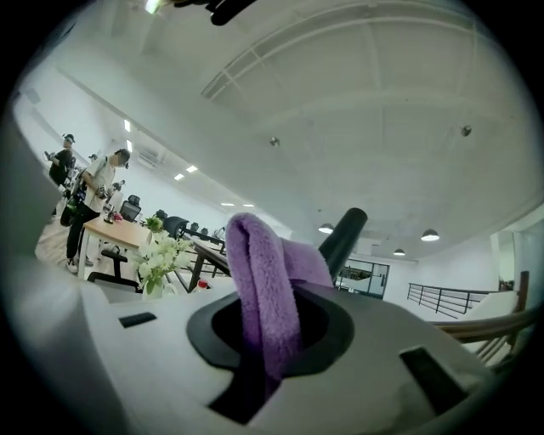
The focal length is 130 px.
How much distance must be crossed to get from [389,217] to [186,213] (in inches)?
328.77

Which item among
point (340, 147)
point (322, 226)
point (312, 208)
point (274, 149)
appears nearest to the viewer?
point (340, 147)

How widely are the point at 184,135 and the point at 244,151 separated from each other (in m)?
1.286

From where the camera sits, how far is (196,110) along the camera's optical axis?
5.835 feet

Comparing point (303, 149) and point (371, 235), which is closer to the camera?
point (303, 149)

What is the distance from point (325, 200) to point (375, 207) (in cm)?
162.7

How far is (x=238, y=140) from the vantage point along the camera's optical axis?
8.186 feet

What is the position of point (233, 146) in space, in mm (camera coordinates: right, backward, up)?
(-853, -2477, 1488)

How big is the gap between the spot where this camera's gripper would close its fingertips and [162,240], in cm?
40.1

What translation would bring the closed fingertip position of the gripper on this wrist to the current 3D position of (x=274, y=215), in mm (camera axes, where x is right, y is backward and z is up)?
(32, -3821, 76)

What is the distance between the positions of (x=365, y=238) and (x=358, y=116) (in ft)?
16.464

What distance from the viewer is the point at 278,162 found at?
3214mm

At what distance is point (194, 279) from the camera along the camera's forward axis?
2.751 ft

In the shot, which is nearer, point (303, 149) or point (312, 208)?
point (303, 149)

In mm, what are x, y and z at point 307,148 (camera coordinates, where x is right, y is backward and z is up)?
(758, -2620, 1519)

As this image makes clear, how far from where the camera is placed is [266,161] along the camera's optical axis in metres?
3.088

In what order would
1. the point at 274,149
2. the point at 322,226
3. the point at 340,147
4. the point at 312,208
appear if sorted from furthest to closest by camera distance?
the point at 312,208, the point at 322,226, the point at 274,149, the point at 340,147

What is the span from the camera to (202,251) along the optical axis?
34.25 inches

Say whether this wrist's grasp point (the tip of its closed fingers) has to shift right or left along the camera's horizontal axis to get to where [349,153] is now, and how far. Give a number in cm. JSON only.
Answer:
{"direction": "right", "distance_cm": 167.2}

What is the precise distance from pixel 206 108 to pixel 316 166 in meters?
2.732

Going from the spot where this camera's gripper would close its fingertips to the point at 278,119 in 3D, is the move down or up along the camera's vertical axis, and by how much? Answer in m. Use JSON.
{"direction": "up", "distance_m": 1.988}

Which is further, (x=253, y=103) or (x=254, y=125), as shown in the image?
(x=254, y=125)

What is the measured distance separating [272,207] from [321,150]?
2.025 m

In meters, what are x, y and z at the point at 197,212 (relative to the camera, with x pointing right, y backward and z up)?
(-3.788, -5.874, 0.165)

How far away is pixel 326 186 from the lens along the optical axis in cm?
347.0

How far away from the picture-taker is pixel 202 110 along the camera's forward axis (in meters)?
1.847

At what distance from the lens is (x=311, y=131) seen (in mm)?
2253
